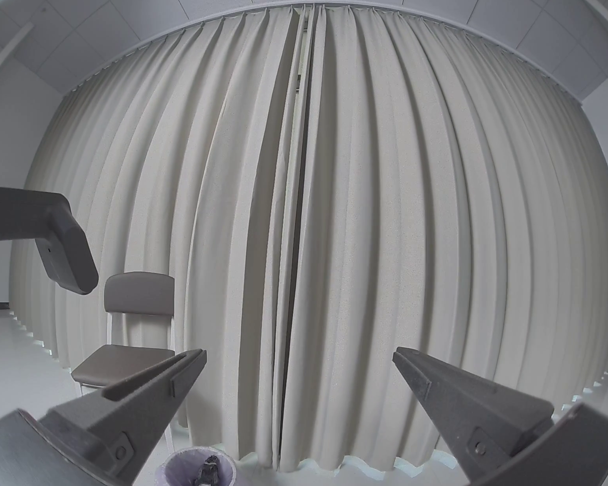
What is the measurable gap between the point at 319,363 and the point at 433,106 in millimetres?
1219

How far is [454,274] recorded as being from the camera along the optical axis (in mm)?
643

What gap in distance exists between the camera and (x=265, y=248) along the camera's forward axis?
730mm

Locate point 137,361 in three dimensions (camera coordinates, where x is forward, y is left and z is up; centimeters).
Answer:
(58.7, 66.6, -46.8)

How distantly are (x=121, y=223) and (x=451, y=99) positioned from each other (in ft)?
5.929

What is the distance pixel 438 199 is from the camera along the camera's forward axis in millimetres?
703

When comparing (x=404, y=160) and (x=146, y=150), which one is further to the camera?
(x=146, y=150)

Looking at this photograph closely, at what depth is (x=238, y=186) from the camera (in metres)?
0.826

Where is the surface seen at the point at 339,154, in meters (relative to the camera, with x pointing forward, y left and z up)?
(0.795, -0.147, 0.364)

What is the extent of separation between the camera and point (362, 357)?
26.56 inches

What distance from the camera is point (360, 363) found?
666 millimetres

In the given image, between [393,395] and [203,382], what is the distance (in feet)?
2.462

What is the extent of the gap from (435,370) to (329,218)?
2.342 ft

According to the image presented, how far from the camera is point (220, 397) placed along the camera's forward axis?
70.0cm

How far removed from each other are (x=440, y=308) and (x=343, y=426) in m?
0.587

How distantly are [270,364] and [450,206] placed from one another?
2.901 feet

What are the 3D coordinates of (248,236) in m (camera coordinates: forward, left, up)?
(0.705, 0.197, 0.023)

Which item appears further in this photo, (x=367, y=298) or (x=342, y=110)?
(x=342, y=110)

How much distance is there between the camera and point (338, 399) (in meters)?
0.629

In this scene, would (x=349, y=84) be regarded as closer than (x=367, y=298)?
No

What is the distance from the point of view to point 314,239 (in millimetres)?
717
